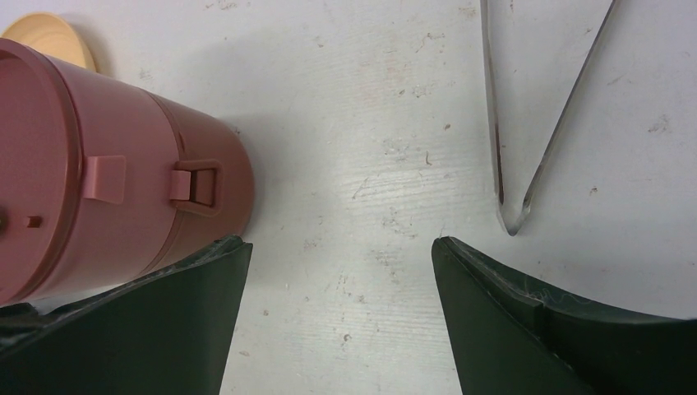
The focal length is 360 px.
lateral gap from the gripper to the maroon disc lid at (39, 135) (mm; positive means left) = 157
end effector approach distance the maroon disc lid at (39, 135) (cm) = 6.2
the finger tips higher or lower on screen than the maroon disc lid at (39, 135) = lower
